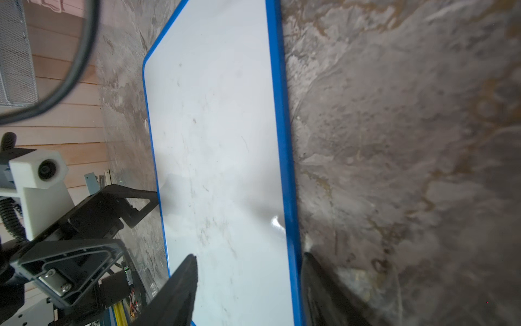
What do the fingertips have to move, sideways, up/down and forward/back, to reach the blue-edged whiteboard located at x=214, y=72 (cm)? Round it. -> 3 cm to the left, 8 cm up, 8 cm forward.
